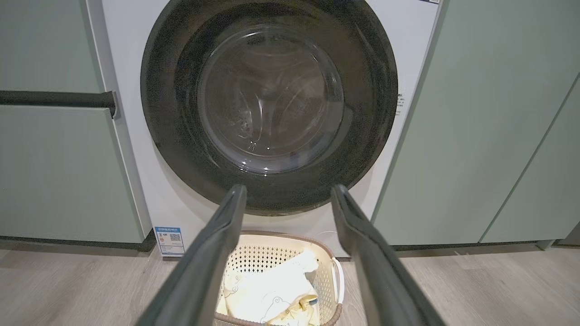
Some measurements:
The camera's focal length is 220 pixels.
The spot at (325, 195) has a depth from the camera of 0.493 m.
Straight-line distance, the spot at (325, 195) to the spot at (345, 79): 0.246 m.
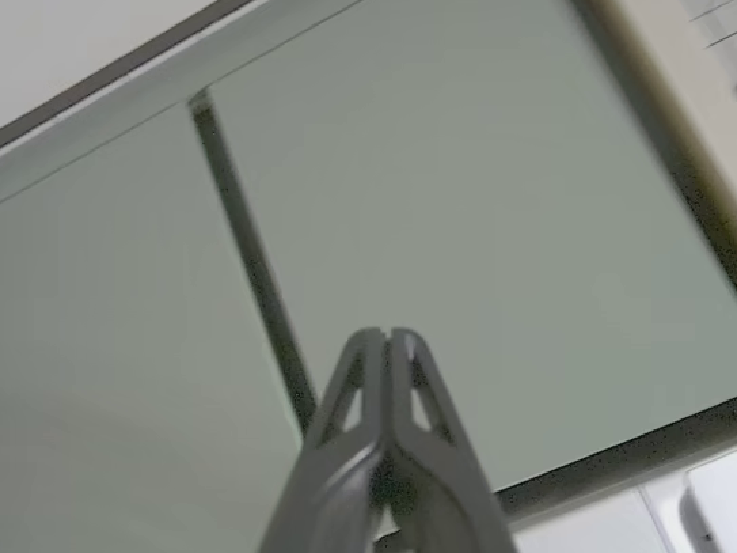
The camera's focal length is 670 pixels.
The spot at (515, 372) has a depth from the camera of 0.542 m.
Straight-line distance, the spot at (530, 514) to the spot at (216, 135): 0.461 m.
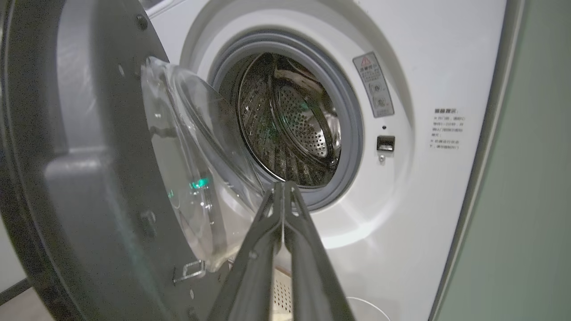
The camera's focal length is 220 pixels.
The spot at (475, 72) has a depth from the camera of 0.196 m.
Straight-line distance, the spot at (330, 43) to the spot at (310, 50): 0.027 m.
